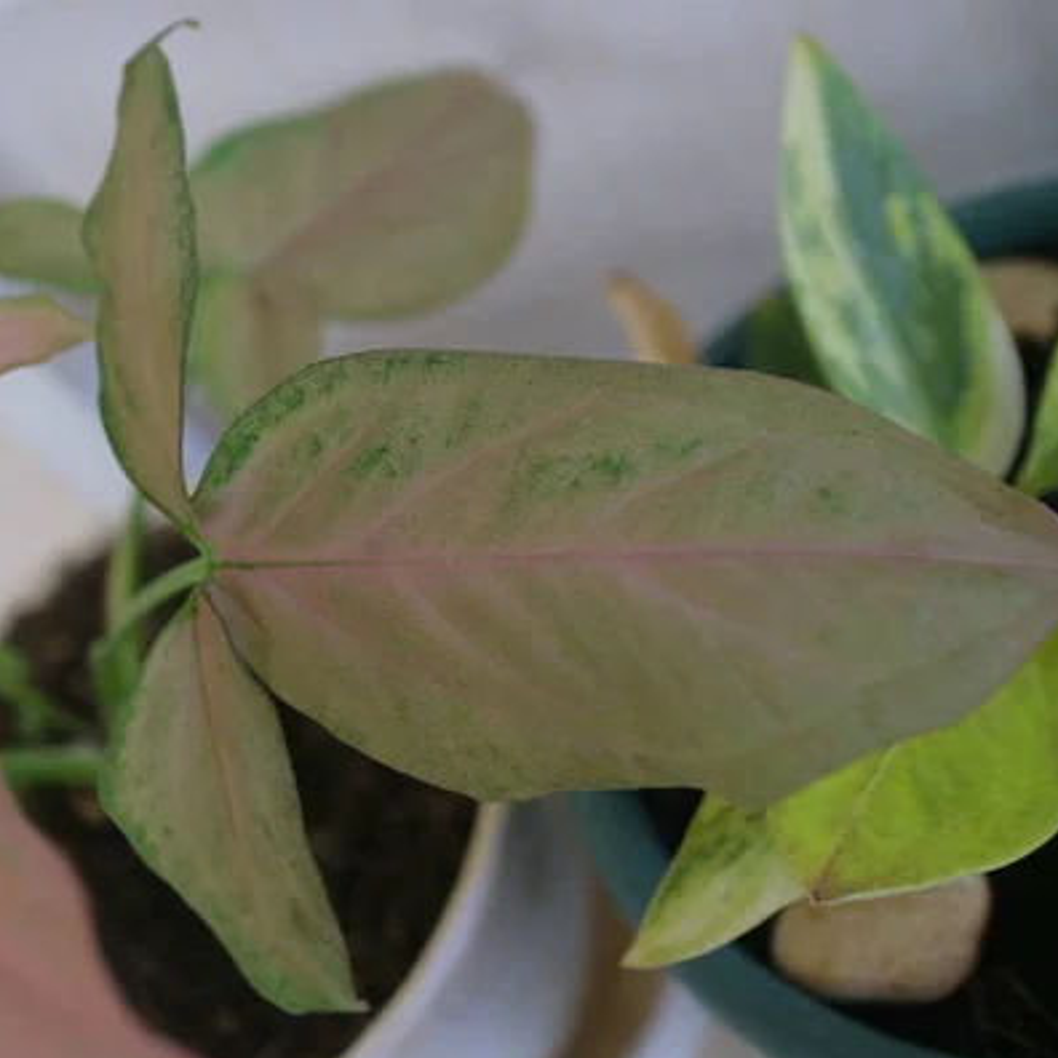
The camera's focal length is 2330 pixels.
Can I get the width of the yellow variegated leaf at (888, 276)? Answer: 26 mm
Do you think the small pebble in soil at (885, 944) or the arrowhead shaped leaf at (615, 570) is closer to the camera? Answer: The arrowhead shaped leaf
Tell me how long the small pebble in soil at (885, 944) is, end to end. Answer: 31 mm
